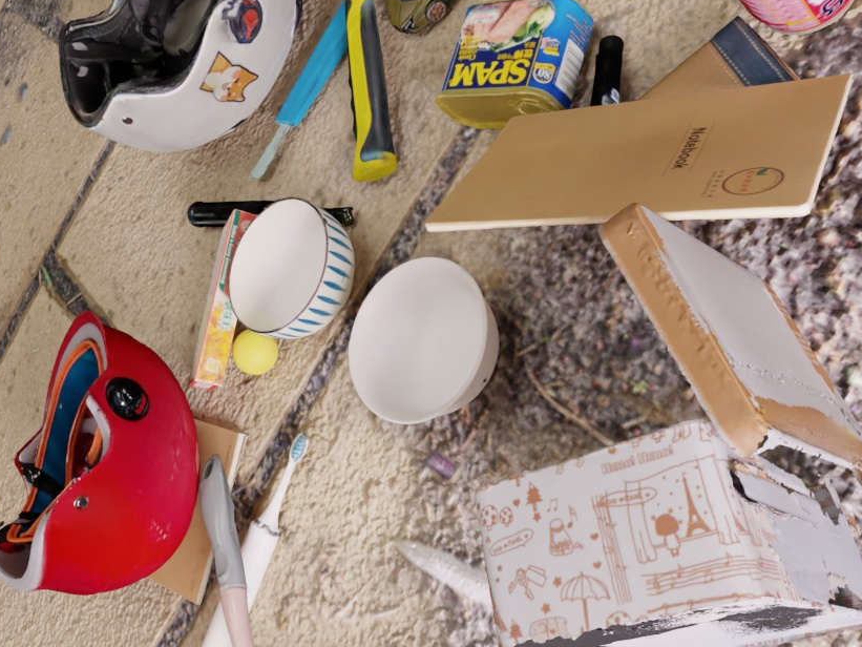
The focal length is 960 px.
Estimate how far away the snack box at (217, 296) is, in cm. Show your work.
Endpoints: (242, 211), (205, 390)
Real size ≈ 16.6 cm
Size in pixels = √((242 − 205)² + (390 − 211)²) = 183 px
Distance = focal length × real size ÷ size in pixels = 960 × 16.6 ÷ 183 = 87.1 cm
